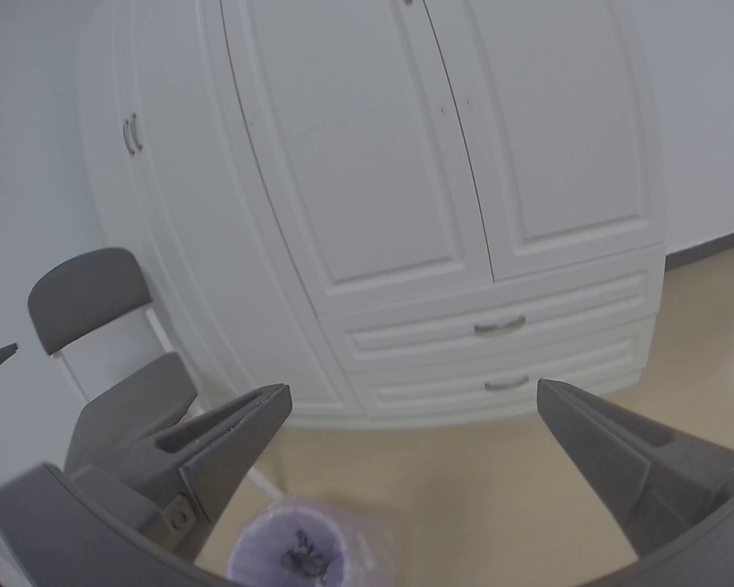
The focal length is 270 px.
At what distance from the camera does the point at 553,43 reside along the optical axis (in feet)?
0.844

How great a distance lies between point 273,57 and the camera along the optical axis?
15.32 inches

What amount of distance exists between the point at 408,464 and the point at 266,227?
695mm

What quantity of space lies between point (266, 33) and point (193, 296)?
2.281ft

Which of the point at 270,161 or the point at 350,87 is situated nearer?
the point at 350,87

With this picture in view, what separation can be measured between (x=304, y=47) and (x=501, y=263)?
56.0 cm

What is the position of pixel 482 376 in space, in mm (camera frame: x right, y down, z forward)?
(273, 210, 609)

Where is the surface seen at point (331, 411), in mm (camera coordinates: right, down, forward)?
(-114, 363, 811)

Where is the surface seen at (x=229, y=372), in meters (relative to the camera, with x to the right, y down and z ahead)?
(-0.461, 0.271, 0.862)

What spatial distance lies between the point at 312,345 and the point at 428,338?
291 mm

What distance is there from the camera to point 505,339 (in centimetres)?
54.3

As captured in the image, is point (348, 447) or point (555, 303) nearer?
point (555, 303)

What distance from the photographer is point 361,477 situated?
687mm

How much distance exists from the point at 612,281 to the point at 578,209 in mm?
184

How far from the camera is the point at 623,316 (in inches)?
17.42

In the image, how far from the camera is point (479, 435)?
668mm

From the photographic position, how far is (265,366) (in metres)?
0.783

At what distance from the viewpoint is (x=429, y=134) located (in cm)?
39.6

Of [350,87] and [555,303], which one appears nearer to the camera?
[350,87]

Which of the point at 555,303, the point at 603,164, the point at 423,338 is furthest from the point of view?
the point at 423,338

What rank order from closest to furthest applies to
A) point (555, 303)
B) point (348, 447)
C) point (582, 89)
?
1. point (582, 89)
2. point (555, 303)
3. point (348, 447)

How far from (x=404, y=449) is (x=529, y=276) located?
585mm

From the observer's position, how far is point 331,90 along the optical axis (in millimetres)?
398
